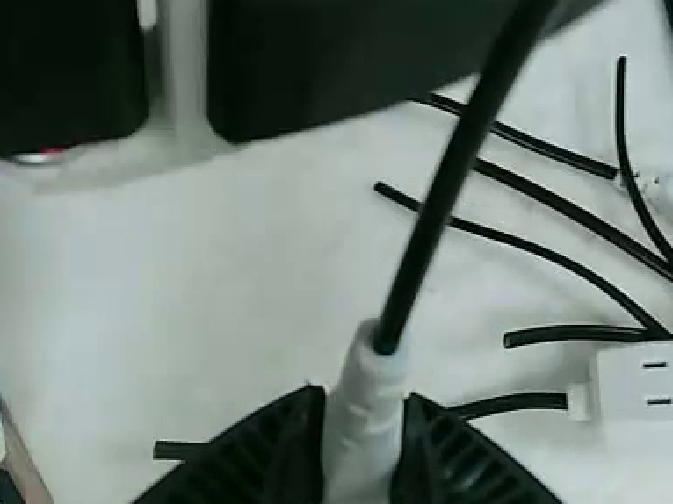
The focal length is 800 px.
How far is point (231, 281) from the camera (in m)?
0.267
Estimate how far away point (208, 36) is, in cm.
8.2
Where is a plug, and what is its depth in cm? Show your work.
Location: (352, 492)
Edge pixels: (324, 429), (400, 441)
Size in pixels = sqrt((400 - 324)^2 + (441 - 429)^2) = 77 px
True size: about 1.2 cm
Distance = focal length * true size / size in pixels = 800 * 1.2 / 77 = 12.5 cm
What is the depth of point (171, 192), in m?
0.279
